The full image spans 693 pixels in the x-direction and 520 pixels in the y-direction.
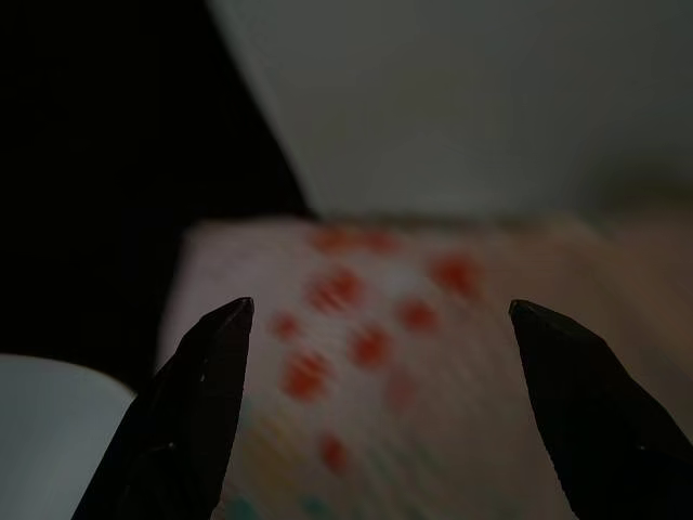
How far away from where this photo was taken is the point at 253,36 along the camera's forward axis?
1.141ft

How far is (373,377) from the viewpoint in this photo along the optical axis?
26.2 centimetres

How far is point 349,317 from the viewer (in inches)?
11.59

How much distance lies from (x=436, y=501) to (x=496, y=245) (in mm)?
139

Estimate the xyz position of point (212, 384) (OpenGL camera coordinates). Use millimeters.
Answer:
(-26, -25, -84)

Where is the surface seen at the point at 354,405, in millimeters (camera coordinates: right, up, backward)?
(4, -90, -261)

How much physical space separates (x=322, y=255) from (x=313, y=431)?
13.2 centimetres

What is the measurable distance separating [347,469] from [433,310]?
0.10 m

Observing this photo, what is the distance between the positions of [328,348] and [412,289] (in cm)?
6.9

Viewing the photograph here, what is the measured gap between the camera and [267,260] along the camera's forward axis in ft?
1.24

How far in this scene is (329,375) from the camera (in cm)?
28.2

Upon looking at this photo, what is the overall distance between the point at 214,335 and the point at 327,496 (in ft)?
0.65

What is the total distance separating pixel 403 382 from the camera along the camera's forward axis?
0.811 ft

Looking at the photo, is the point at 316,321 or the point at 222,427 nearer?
the point at 222,427

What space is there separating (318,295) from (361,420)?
0.326ft

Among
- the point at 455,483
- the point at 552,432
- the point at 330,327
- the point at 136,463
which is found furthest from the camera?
the point at 330,327

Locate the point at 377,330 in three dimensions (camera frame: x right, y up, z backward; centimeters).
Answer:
(1.9, -4.8, -27.6)

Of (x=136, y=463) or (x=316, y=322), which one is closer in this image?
(x=136, y=463)

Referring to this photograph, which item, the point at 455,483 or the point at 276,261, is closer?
the point at 455,483

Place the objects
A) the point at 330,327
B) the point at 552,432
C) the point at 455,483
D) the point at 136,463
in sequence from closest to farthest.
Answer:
the point at 136,463 < the point at 552,432 < the point at 455,483 < the point at 330,327

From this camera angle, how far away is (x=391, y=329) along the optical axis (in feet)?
0.89

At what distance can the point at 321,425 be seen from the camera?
27.0cm

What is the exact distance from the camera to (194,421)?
0.244 ft
